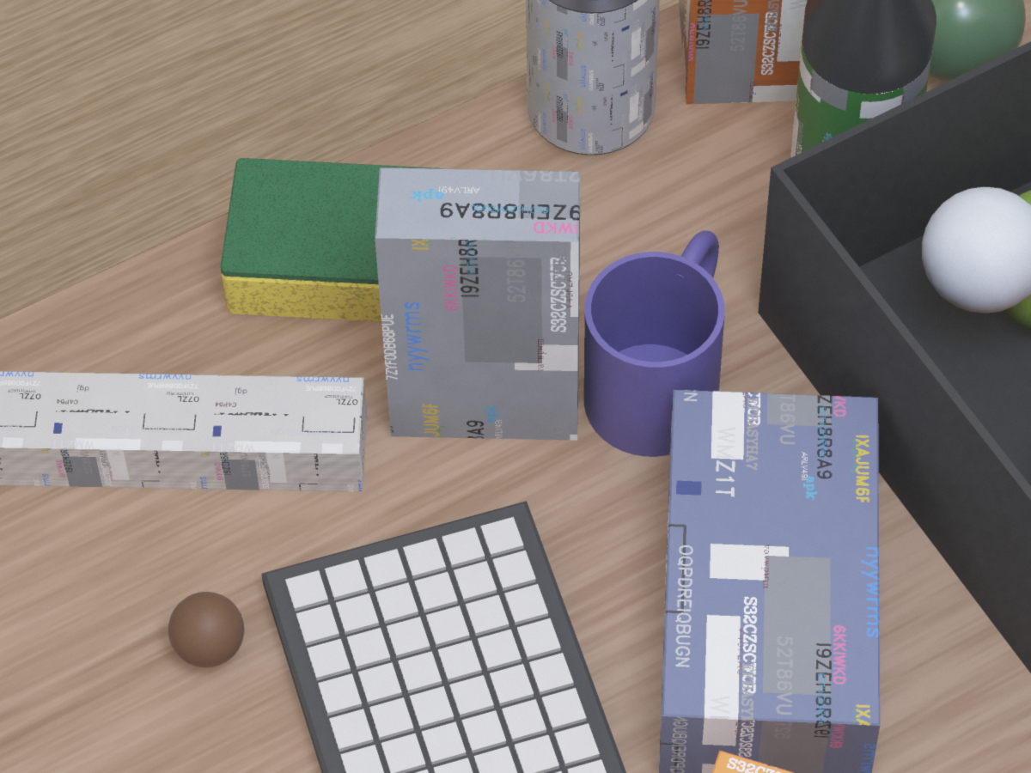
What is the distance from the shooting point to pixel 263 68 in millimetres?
2691

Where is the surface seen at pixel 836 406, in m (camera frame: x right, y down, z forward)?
(0.149, 0.009, 1.541)

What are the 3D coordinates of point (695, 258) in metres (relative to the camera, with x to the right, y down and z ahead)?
(0.086, -0.061, 1.577)

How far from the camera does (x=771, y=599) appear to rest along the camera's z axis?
1.485m

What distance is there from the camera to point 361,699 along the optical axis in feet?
4.963

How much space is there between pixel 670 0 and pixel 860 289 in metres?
1.245

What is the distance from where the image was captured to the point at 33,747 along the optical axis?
151.7cm

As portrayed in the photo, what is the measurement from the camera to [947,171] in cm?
162.7

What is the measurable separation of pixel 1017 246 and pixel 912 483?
123mm

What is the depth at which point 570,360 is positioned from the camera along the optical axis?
1.544 meters

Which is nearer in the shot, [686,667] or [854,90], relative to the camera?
[686,667]

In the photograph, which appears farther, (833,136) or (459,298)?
(833,136)

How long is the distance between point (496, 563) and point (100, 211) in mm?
1135

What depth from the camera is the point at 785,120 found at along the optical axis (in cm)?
170.8

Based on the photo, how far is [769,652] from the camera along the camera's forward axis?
4.825ft

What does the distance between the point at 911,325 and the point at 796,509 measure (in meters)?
0.165

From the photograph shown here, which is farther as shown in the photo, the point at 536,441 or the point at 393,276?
the point at 536,441
